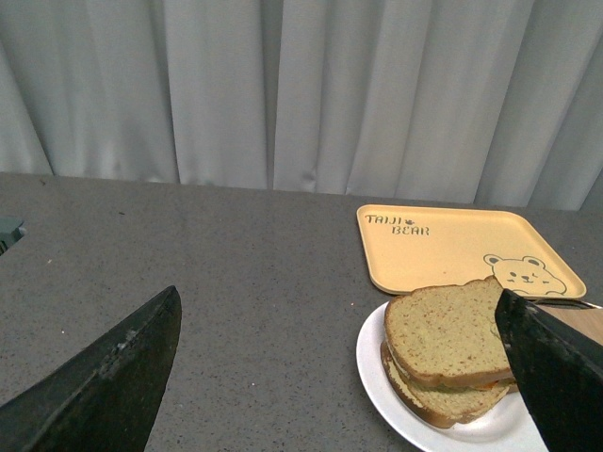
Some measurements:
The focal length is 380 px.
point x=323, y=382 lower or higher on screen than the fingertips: Lower.
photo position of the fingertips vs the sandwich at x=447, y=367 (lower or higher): Higher.
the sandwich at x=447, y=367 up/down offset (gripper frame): Down 210 mm.
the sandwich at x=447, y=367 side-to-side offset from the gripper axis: Right 125 mm.
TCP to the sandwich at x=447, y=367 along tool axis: 157 mm.
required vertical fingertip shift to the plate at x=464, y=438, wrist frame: Down 260 mm.
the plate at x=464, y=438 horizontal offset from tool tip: Right 138 mm.
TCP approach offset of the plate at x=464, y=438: 120 mm.
